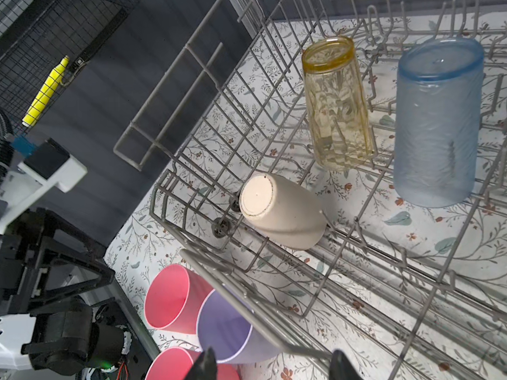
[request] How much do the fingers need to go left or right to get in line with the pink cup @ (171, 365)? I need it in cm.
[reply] left 12.8cm
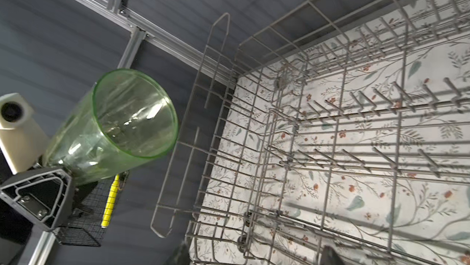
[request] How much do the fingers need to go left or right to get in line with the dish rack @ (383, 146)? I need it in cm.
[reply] right 20.5cm
